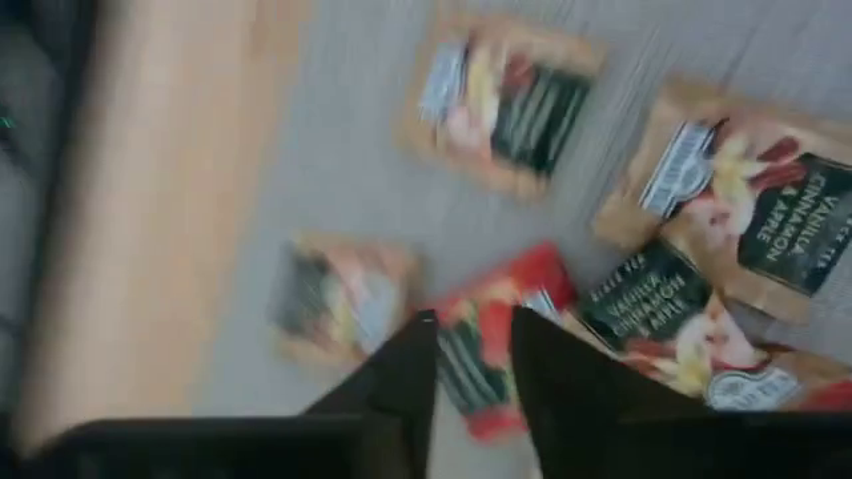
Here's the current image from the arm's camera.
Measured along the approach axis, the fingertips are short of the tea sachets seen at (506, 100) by 9.1 cm.
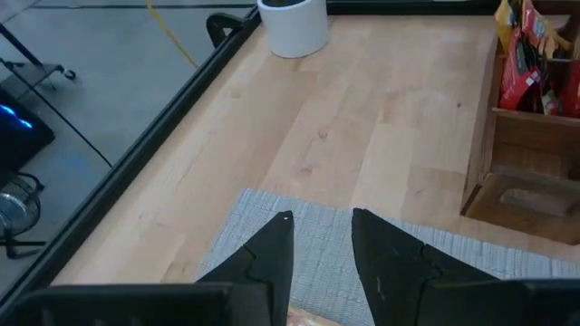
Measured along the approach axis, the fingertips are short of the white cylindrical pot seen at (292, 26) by 33.9 cm.
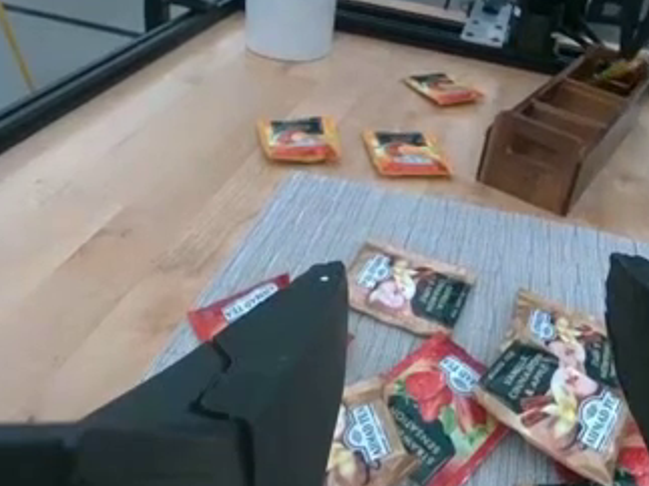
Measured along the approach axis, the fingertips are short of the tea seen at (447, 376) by 17.1 cm.
